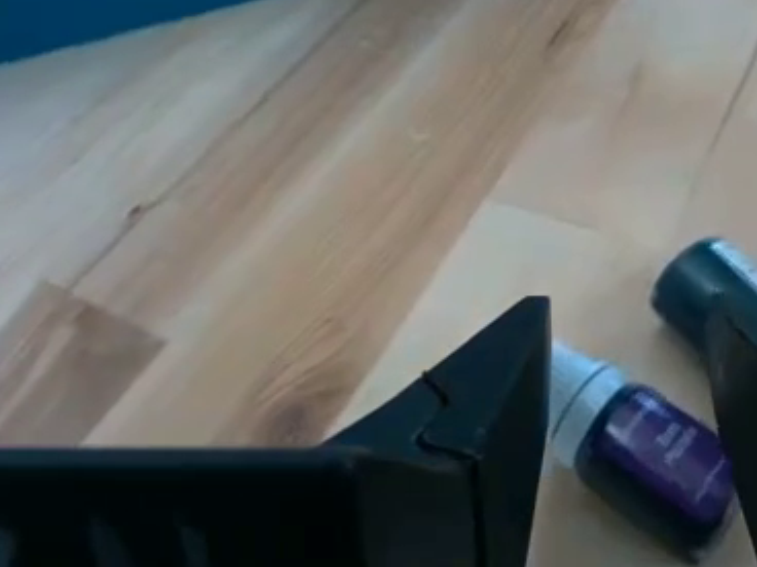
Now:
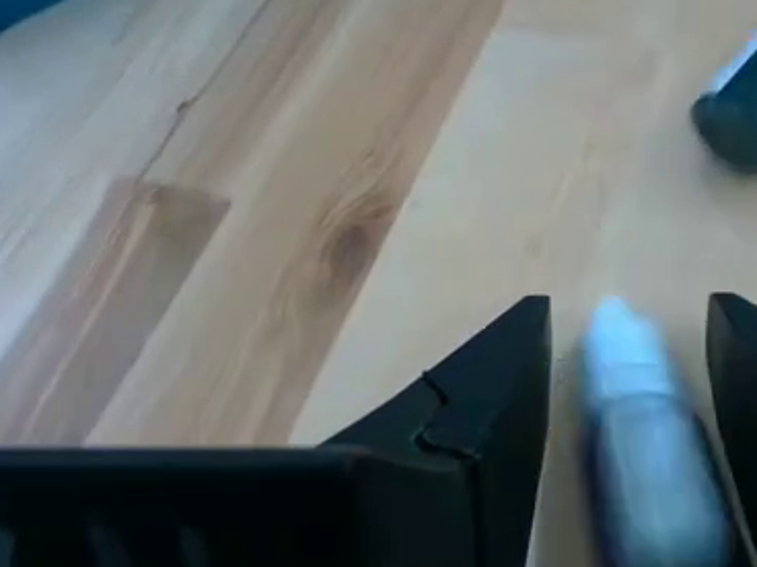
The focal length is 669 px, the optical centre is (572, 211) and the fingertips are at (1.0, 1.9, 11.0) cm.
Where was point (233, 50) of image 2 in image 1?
[206, 156]
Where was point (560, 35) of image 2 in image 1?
[558, 220]
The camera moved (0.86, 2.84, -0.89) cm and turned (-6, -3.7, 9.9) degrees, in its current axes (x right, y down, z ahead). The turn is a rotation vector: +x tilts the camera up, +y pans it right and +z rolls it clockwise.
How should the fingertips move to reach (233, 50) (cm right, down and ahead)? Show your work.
Same point in image 1: (206, 156)
Lens distortion: small
With the camera's turn undone = (206, 156) rotated by (6, 3.7, -9.9) degrees = (247, 147)
Disparity in y = 147 - 50 = 97 px
Pixels from centre = 147 - 211 = -64 px
Depth = (focal length × move down - pixels from centre × move ahead) / disparity = (669 × 2.84 - (-64) × (-0.89)) / 97 = (1899.96 - 56.96) / 97 = 1843 / 97 = 19.0 cm
Right of the camera = (x - centre x) × depth / focal length = (233 - 572) × 19.0 / 669 = -9.6 cm
Down from the camera = (y - centre y) × depth / focal length = (50 - 211) × 19.0 / 669 = -4.6 cm
Offset = (right, down, depth) - fingertips = (-9.6, -4.6, 19.0) - (1.0, 1.9, 11.0) = (-10.6, -6.5, 8.0) cm
Is that point where the fingertips would close? no
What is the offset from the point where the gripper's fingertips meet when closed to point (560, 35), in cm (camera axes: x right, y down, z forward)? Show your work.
Same point in image 1: (558, 220)
Lens distortion: small
With the camera's turn undone = (558, 220) rotated by (6, 3.7, -9.9) degrees = (597, 149)
Disparity in y = 149 - 35 = 114 px
Pixels from centre = 149 - 211 = -62 px
Depth = (focal length × move down - pixels from centre × move ahead) / disparity = (669 × 2.84 - (-62) × (-0.89)) / 114 = (1899.96 - 55.18) / 114 = 1844.78 / 114 = 16.2 cm
Right of the camera = (x - centre x) × depth / focal length = (560 - 572) × 16.2 / 669 = -0.3 cm
Down from the camera = (y - centre y) × depth / focal length = (35 - 211) × 16.2 / 669 = -4.3 cm
Offset = (right, down, depth) - fingertips = (-0.3, -4.3, 16.2) - (1.0, 1.9, 11.0) = (-1.3, -6.2, 5.2) cm
Is that point where the fingertips would close? no
